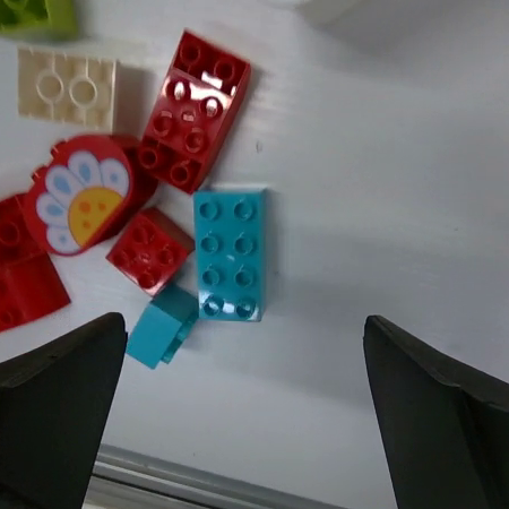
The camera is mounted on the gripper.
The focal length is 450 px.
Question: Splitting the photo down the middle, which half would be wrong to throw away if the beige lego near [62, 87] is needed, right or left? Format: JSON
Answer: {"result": "left"}

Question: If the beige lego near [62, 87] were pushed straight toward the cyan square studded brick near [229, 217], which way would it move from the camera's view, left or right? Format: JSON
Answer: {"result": "right"}

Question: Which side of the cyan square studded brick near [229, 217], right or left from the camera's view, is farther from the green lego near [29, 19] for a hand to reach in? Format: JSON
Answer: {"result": "right"}

